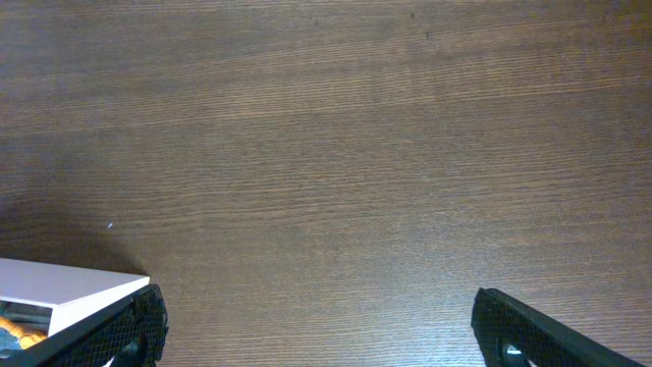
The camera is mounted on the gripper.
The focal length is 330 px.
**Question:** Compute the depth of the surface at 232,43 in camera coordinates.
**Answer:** 32.9 cm

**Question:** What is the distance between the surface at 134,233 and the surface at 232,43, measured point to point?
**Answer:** 20.7 cm

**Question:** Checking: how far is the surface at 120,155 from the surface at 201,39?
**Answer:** 13.9 cm

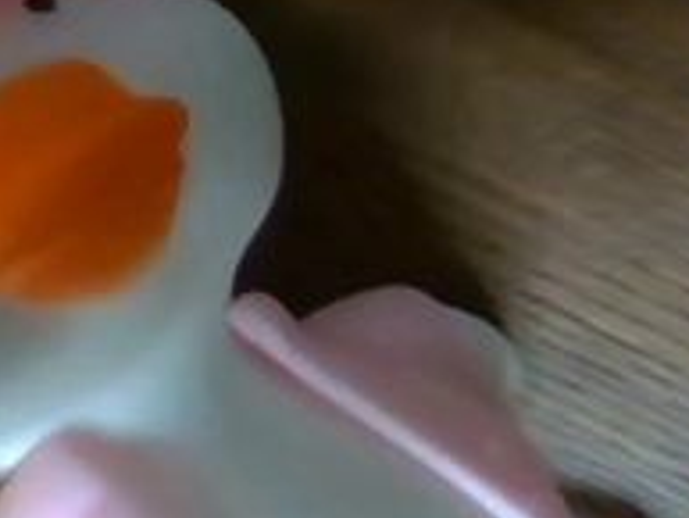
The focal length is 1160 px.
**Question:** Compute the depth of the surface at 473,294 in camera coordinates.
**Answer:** 13.5 cm

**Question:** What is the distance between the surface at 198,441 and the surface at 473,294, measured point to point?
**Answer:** 5.0 cm

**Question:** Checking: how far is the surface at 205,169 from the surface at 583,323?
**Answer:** 6.0 cm

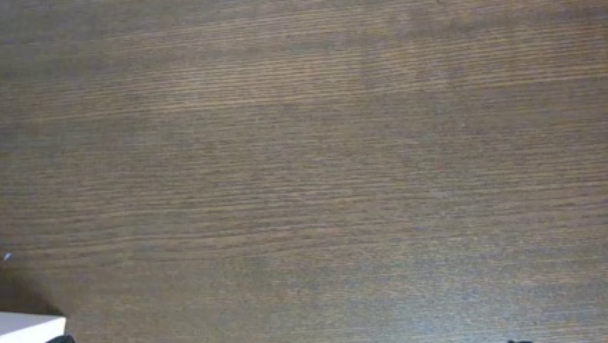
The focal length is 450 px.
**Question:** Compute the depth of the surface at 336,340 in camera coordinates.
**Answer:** 29.2 cm

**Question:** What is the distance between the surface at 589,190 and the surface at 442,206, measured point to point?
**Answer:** 10.2 cm

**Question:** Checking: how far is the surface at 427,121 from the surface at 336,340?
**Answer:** 16.4 cm

